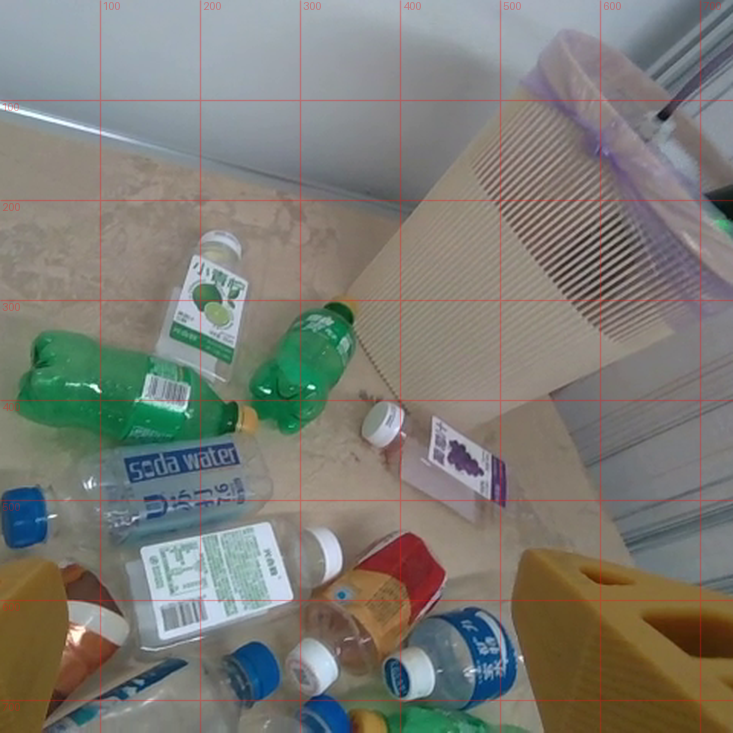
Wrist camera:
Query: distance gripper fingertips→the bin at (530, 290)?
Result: About 43.1 centimeters.
